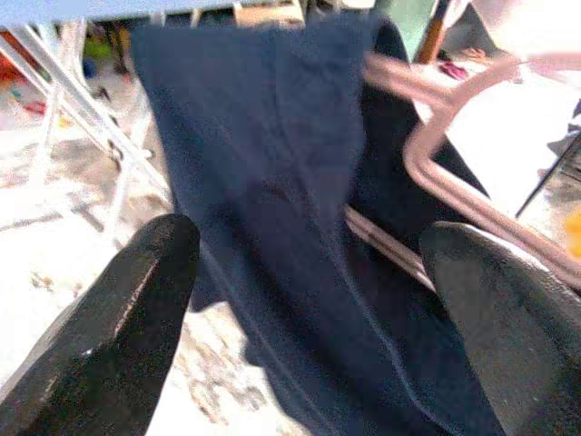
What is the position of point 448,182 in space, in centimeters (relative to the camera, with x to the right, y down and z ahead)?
(6.3, -1.6, 15.8)

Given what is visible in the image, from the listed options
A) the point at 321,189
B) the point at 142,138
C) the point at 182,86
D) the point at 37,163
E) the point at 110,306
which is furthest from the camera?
the point at 37,163

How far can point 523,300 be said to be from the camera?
66 millimetres

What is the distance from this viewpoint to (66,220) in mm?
1092

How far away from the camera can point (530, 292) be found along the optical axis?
0.065 metres

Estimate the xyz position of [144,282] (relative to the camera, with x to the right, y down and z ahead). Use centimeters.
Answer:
(-2.8, 1.1, 6.8)

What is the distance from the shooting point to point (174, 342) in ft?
0.273

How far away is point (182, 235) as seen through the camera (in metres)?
0.088

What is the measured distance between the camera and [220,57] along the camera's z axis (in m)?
0.170

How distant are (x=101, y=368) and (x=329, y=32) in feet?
0.422

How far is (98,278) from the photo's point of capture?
6.8 cm

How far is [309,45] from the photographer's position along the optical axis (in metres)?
0.141

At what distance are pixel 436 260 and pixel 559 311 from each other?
38mm

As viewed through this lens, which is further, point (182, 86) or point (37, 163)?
point (37, 163)

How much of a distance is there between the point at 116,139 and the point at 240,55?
65.0 cm

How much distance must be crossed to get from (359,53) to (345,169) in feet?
0.142

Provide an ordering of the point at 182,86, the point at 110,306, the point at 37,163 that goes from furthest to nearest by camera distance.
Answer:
the point at 37,163
the point at 182,86
the point at 110,306

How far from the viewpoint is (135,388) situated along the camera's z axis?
6.6cm

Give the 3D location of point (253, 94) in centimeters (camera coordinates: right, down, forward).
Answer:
(-2.0, -5.5, 16.5)

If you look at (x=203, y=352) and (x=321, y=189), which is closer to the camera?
(x=321, y=189)

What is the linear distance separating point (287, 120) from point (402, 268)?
0.092 m

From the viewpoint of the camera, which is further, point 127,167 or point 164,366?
point 127,167
